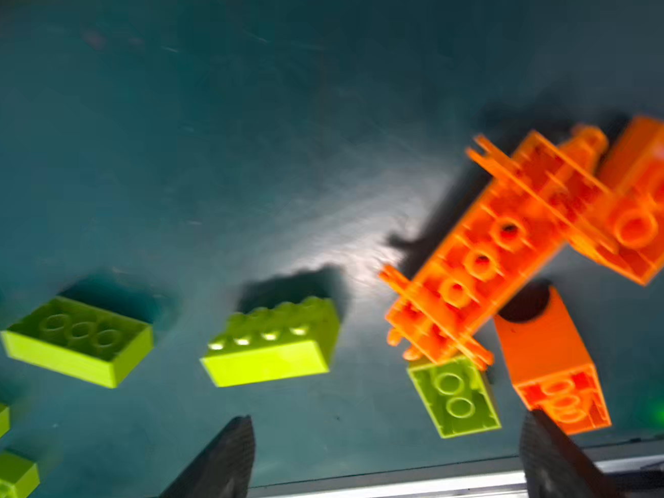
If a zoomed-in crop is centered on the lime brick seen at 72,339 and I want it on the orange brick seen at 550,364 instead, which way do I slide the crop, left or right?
right

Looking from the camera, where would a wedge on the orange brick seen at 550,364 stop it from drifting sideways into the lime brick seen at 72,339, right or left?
left

